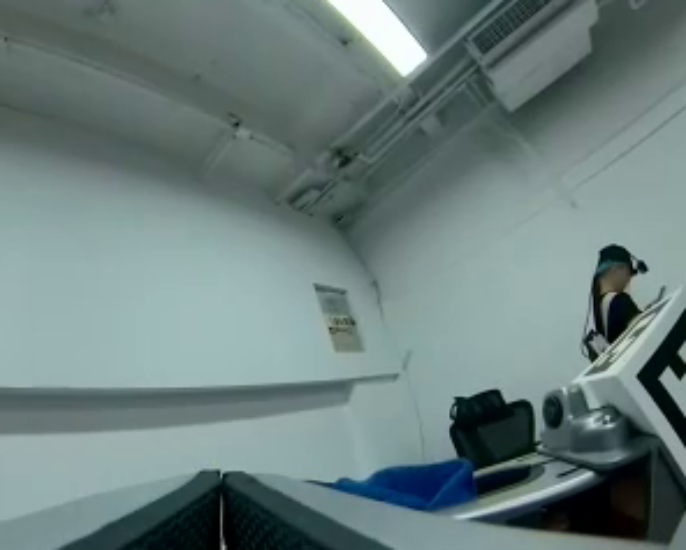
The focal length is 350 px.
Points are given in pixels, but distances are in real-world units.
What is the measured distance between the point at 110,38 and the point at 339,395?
2650 mm

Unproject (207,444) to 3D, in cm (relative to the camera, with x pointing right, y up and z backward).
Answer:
(-59.1, -79.8, -142.8)

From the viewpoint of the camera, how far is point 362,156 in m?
2.754

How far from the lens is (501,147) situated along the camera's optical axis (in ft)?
9.099

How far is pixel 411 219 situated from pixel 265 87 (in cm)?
160.9

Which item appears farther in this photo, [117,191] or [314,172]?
[314,172]

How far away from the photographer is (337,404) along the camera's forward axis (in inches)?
90.14

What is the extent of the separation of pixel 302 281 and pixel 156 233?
3.627 ft

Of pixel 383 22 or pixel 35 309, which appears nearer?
pixel 35 309

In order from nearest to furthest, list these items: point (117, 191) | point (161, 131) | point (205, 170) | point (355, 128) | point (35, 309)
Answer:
point (35, 309), point (117, 191), point (161, 131), point (205, 170), point (355, 128)

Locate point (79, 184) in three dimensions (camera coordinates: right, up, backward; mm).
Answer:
(-1289, 503, -1412)

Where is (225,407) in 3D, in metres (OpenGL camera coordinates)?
(-0.559, -0.672, -1.613)

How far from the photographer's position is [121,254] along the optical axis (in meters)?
1.423

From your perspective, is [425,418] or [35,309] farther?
[425,418]

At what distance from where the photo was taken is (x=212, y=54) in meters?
1.861

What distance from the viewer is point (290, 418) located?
1917mm

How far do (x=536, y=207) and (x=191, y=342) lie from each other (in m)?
2.469

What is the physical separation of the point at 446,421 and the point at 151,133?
286.8cm

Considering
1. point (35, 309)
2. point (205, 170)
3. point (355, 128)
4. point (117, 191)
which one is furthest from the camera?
point (355, 128)

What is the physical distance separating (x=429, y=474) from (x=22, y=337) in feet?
4.537

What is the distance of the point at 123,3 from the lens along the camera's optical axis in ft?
4.492

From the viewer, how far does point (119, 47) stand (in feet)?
5.046

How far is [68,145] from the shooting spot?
1.465m
